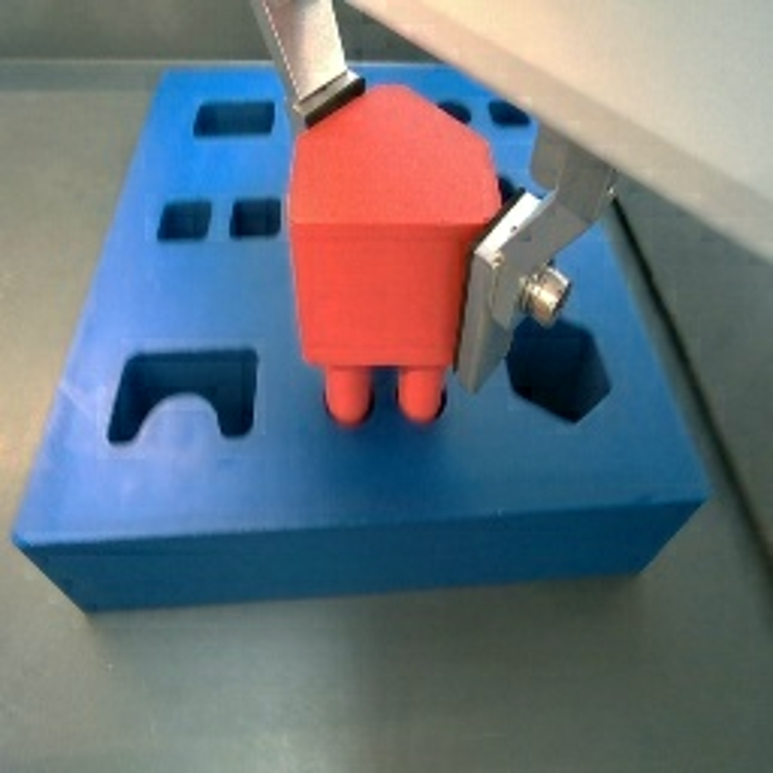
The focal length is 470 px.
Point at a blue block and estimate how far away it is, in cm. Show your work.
Pixel: (188, 454)
Endpoints: (87, 310), (693, 506)
Apparent span = √((693 - 87)² + (506 - 310)²) = 637 px
Real span ≈ 23.3 cm
Distance from the camera = focal length × real span / apparent span = 470 × 23.3 / 637 = 17.2 cm
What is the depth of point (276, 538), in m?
0.152
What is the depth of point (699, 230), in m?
0.261
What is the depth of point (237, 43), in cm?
39.2
